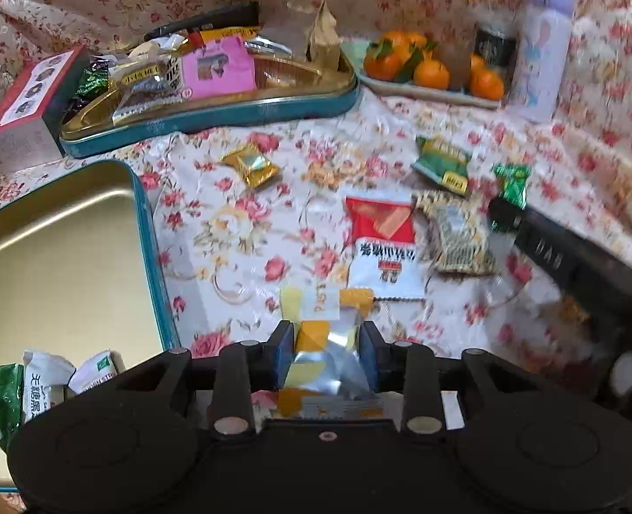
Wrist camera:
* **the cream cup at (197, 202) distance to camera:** Cream cup not visible
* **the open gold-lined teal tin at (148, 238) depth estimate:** 17.6 cm
